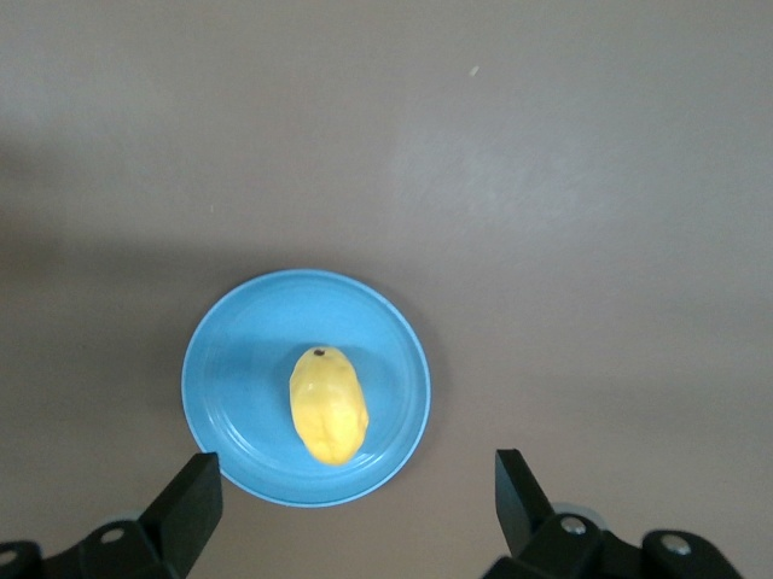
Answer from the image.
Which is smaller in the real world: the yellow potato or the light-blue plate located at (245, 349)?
the yellow potato
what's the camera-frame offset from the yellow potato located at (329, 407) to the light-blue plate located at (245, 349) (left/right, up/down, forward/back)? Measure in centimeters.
left 7.4 cm / up 3.4 cm / forward 5.2 cm
